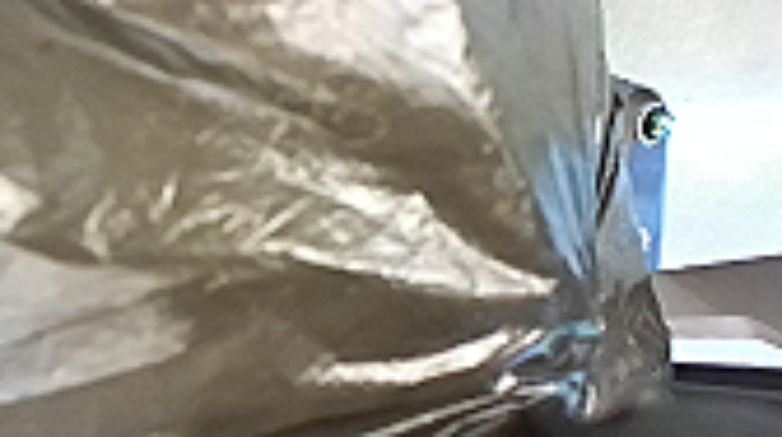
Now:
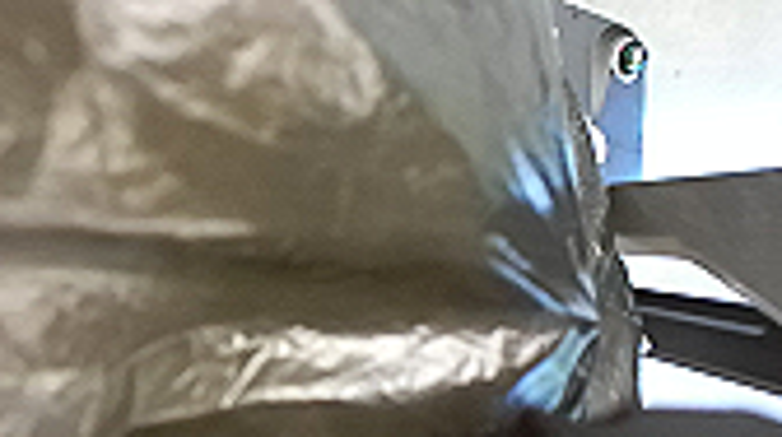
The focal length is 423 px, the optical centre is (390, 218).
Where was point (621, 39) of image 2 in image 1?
[647, 104]
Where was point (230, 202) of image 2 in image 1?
out of view
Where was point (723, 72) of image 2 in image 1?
[732, 94]
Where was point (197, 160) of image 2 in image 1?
out of view
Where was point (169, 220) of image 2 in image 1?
out of view
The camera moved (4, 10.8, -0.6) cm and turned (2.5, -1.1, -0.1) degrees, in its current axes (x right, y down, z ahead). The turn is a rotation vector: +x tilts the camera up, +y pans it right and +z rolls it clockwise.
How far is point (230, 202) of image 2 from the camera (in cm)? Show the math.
Match in image 1: out of view, so can't triangulate
Estimated depth ≈ 10.7 cm
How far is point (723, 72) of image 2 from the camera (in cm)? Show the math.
Match in image 1: (732, 94)
Lens distortion: small
Corrected for the turn = (732, 94) rotated by (-2.5, 1.1, 0.1) degrees = (742, 113)
Disparity in y = 113 - 72 = 41 px
Pixels from centre = 113 - 218 = -105 px
Depth = (focal length * move down - pixels from centre * move ahead) / disparity = (423 * 10.8 - (-105) * (-0.6)) / 41 = (4568.4 - 63) / 41 = 4505.4 / 41 = 109.9 cm
